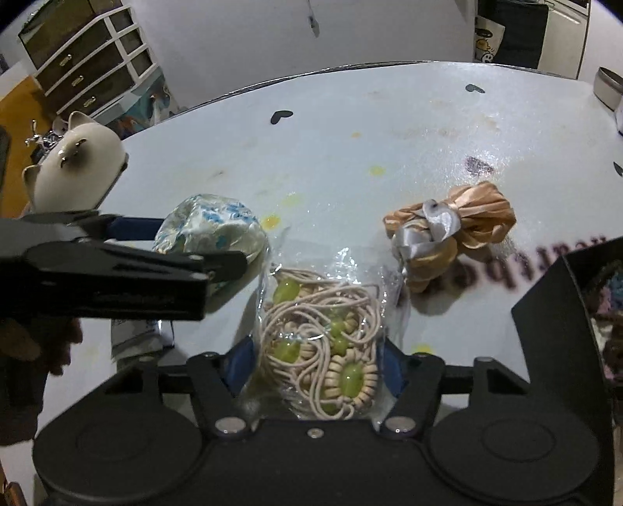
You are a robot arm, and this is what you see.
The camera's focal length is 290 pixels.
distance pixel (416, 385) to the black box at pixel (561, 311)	9.7cm
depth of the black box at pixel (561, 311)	10.3cm
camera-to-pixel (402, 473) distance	4.1cm
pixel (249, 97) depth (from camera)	35.2cm
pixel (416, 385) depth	7.3cm
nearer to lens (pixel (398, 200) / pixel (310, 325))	Pixel (310, 325)
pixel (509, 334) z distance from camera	15.2cm
